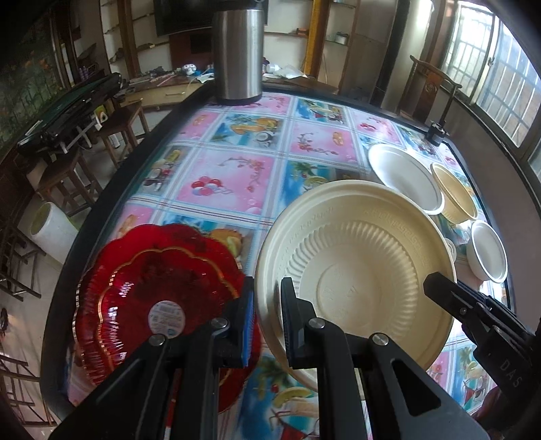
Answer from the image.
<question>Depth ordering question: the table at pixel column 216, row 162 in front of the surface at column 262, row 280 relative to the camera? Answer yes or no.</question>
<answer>No.</answer>
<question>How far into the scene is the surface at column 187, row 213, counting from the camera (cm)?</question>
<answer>The camera is 26.7cm from the surface at column 187, row 213.</answer>
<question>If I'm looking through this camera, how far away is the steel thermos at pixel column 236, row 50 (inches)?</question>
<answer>It's about 13.3in away.</answer>
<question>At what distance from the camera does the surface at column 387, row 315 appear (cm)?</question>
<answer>That's 13.1cm.</answer>
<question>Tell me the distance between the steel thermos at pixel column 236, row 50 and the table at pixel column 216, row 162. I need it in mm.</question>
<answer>Just about 291mm.</answer>
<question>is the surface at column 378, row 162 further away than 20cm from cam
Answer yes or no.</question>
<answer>Yes.</answer>
